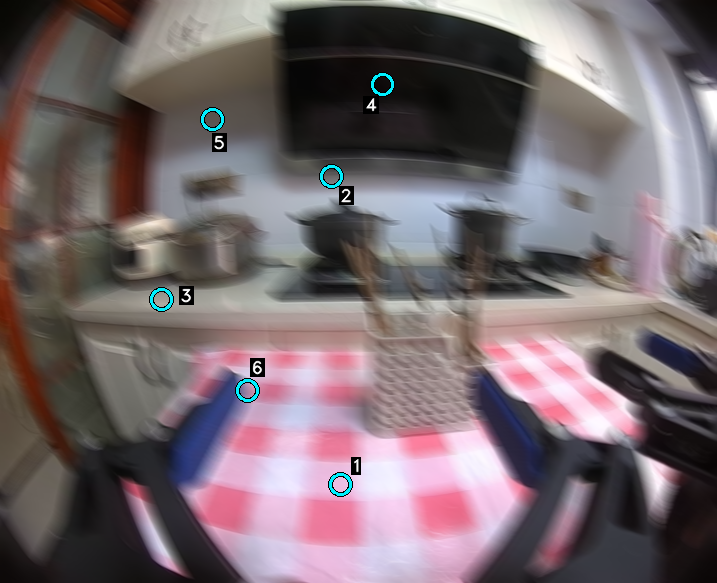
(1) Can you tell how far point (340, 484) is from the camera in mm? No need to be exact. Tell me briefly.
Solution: In camera coordinates, point (340, 484) has a depth of 253 mm.
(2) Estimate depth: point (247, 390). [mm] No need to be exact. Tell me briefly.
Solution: From the lens, point (247, 390) is about 427 mm away.
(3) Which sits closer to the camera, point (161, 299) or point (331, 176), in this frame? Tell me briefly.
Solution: From the camera's viewpoint, the closer of point (161, 299) and point (331, 176) is point (161, 299).
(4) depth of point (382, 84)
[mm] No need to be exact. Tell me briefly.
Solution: Looking through the camera, point (382, 84) is about 720 mm away.
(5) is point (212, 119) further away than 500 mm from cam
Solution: Yes
